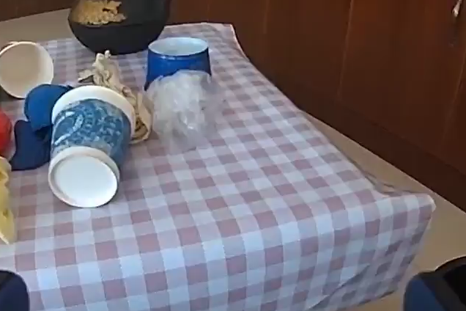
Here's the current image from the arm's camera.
Q: If the camera were focused on the blue paper cup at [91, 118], would switching to the black iron kettle mean focusing farther away?
A: Yes
Q: Would the blue paper cup take up less of the picture if it were relocated to the black iron kettle's position?
A: Yes
Q: Would a line sliding down from the top of the photo reach the black iron kettle before the blue paper cup?
A: Yes
